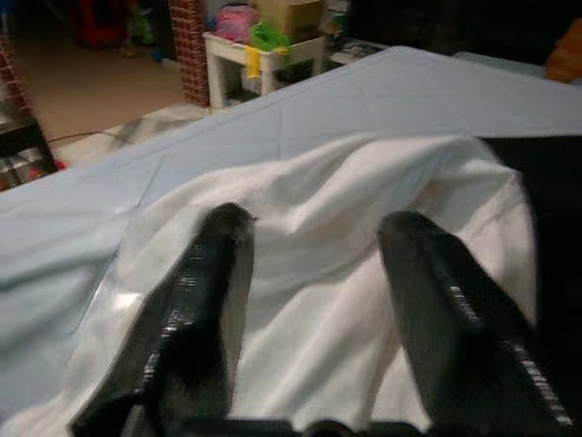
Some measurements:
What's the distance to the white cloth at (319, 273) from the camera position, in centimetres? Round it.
16 centimetres
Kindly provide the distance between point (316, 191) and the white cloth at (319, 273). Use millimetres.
44 millimetres
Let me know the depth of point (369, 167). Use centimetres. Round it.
17 centimetres
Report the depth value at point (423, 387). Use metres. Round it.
0.07 metres
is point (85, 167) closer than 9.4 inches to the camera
Nope
